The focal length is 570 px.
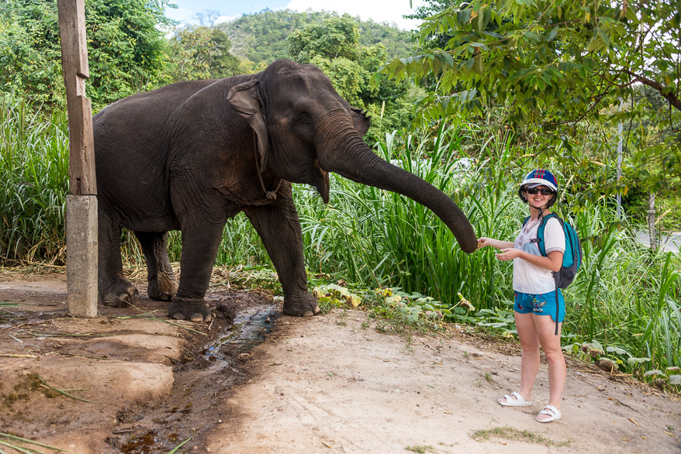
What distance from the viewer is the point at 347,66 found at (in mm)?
25186

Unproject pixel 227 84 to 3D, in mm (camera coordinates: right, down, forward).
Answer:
(-827, -1048, 4187)

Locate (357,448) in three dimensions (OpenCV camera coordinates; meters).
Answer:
(0.07, 0.90, 2.32)

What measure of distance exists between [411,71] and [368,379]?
1715 mm

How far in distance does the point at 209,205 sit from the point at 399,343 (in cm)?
168

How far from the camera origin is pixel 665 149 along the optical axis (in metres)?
3.31

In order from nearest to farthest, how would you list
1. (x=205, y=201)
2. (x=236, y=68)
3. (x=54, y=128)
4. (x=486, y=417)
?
(x=486, y=417) < (x=205, y=201) < (x=54, y=128) < (x=236, y=68)

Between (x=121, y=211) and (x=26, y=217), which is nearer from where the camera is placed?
(x=121, y=211)

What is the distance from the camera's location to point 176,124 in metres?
4.26

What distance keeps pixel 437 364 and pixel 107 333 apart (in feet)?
6.86

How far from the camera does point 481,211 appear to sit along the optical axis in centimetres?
533

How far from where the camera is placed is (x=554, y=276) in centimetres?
288

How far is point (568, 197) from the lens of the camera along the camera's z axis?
3.69 metres

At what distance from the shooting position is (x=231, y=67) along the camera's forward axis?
33.0m

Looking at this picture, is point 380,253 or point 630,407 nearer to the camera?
point 630,407

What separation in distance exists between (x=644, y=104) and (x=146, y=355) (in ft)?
11.1

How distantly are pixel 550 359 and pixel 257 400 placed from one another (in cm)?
148

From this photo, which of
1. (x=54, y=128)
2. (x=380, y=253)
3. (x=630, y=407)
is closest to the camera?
(x=630, y=407)

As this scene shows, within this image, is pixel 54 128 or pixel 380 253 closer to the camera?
pixel 380 253

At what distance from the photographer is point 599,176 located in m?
3.51

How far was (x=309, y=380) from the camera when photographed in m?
3.09

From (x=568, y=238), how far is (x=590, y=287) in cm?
208

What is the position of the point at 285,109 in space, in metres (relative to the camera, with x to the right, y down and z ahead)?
(-0.38, -0.80, 3.88)
